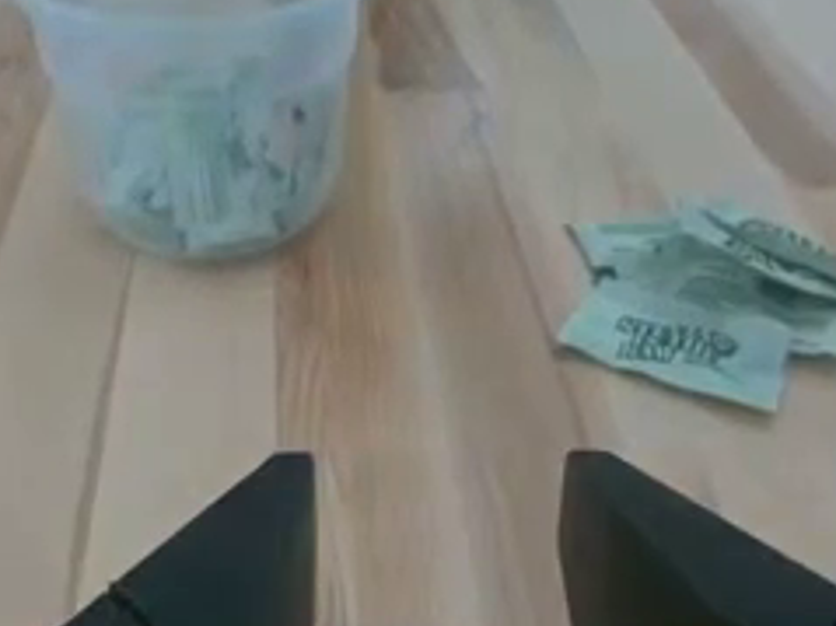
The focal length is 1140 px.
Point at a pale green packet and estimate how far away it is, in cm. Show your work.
Position in the image: (715, 351)
Edges: (575, 313), (784, 370)
Apparent span = √((784 − 575)² + (370 − 313)²) = 217 px
Real span ≈ 5.9 cm
Distance from the camera = focal length × real span ÷ apparent span = 1140 × 5.9 ÷ 217 = 31.0 cm
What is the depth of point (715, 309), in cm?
32.8
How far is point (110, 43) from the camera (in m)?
0.298
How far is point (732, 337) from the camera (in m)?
0.318
